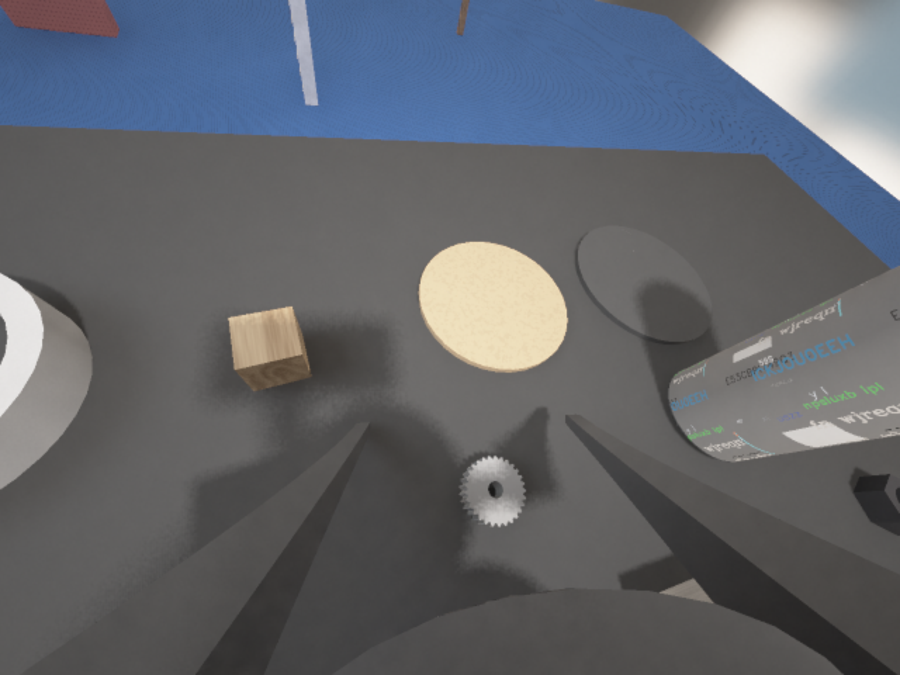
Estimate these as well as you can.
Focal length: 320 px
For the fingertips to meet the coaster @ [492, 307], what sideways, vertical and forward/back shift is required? Right: 0.7 inches, then up: 1.9 inches, then forward: 2.0 inches
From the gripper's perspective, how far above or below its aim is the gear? Down: 0.9 inches
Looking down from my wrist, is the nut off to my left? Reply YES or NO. NO
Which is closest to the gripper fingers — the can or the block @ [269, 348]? The block
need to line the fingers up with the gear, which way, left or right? Right
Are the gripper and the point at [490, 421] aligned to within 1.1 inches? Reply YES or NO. YES
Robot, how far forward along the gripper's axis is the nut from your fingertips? 0.7 inches
